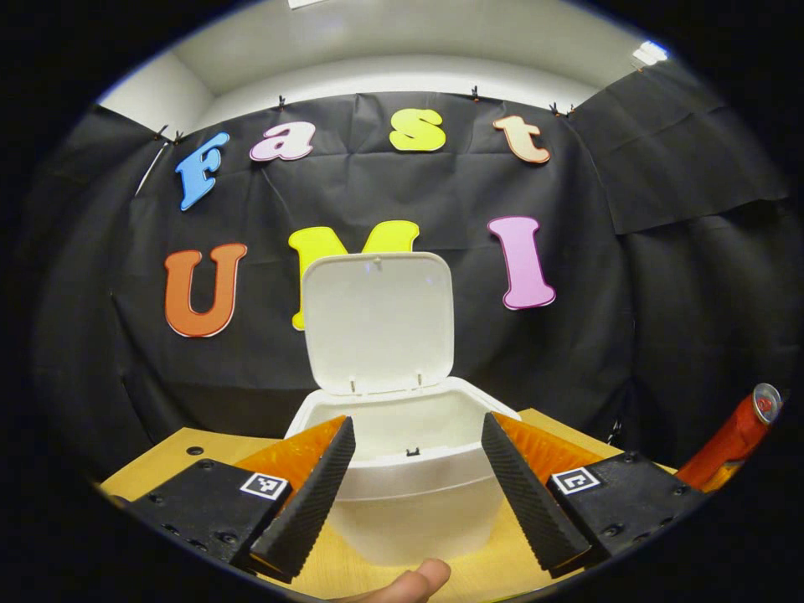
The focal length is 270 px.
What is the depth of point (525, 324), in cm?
71.2
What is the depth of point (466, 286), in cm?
71.0
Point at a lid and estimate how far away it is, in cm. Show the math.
Pixel: (376, 294)
Endpoints: (305, 326), (453, 319)
Apparent size = sqrt((453 - 305)^2 + (326 - 319)^2) = 148 px
Real size: about 18.1 cm
Distance from the camera = focal length * real size / apparent size = 270 * 18.1 / 148 = 33.0 cm
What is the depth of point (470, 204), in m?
0.71
